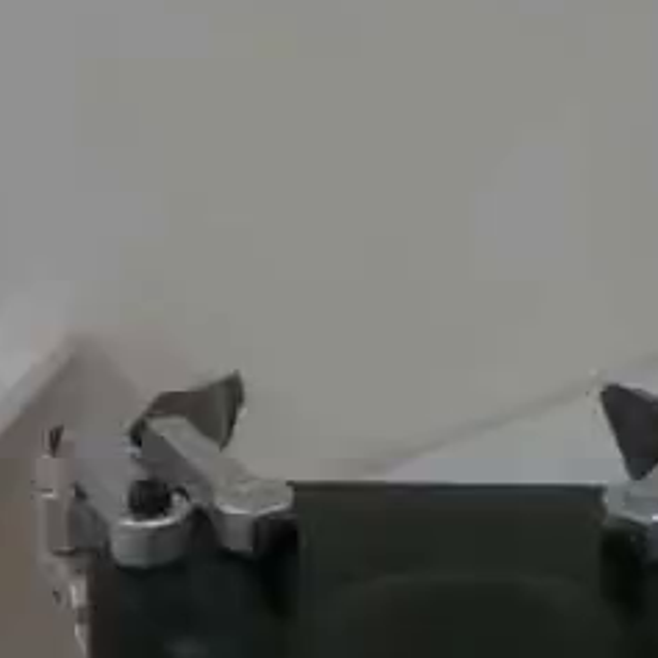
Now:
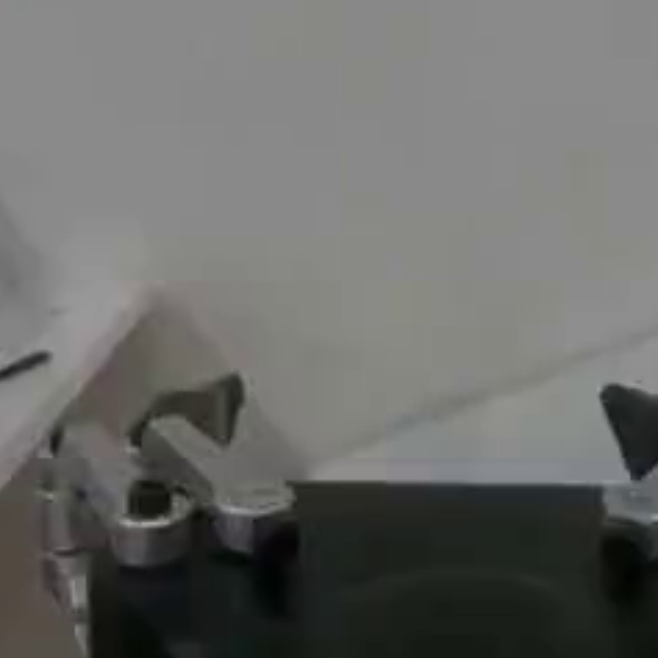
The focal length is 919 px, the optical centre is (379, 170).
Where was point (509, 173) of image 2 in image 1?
[448, 223]
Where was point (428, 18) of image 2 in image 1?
[369, 63]
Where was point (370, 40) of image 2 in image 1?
[309, 84]
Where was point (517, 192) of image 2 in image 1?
[456, 243]
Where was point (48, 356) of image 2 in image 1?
out of view
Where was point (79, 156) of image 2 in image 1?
[4, 196]
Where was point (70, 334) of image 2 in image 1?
out of view
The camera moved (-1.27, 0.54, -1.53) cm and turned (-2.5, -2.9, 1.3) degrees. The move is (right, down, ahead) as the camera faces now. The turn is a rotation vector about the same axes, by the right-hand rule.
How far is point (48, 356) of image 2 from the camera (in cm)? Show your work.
Same point in image 1: out of view, so can't triangulate
Depth by eye ≈ 67.2 cm
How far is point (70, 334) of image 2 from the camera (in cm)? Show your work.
Same point in image 1: out of view, so can't triangulate
Depth by eye ≈ 70.5 cm
